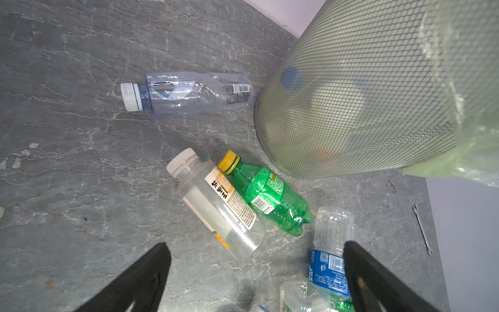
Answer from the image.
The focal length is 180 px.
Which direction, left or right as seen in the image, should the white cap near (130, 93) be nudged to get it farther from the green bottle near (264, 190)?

left

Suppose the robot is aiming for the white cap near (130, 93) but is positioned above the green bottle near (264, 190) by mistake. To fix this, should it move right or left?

left

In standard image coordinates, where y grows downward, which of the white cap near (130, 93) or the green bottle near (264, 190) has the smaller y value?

the white cap

